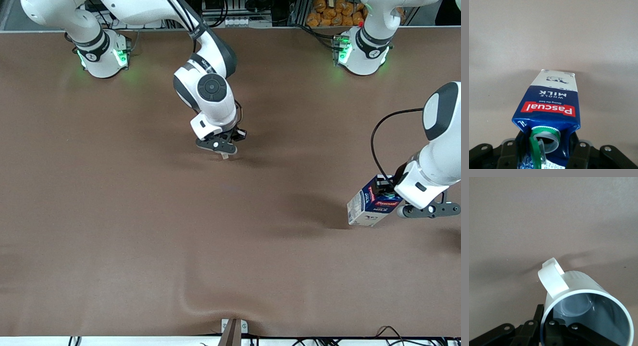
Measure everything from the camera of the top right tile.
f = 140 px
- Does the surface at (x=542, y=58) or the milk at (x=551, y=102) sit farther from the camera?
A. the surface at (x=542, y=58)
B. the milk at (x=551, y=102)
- A
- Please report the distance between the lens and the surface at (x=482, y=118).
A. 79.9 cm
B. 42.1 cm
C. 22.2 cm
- B
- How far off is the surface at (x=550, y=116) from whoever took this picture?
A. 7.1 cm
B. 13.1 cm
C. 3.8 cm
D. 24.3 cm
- B
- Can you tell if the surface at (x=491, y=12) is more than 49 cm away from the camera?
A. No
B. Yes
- A
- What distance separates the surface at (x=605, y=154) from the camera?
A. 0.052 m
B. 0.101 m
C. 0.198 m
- B
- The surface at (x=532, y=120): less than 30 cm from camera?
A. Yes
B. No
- A
